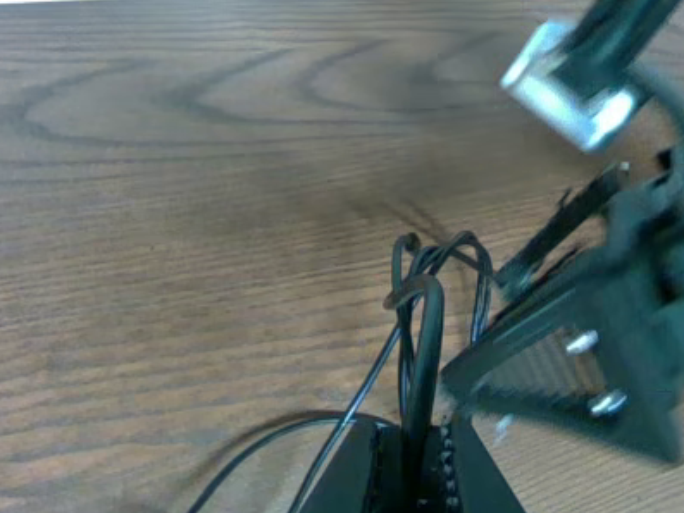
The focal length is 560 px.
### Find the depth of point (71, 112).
Roughly 0.423 m.

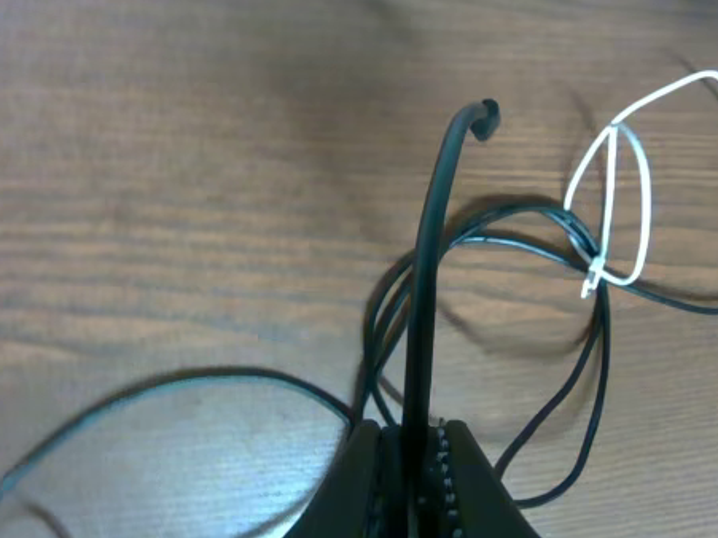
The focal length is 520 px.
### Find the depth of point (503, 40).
Roughly 0.313 m.

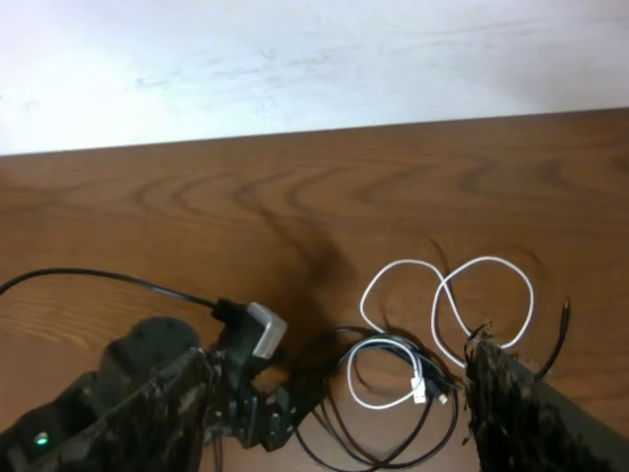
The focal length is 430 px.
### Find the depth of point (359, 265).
Roughly 0.541 m.

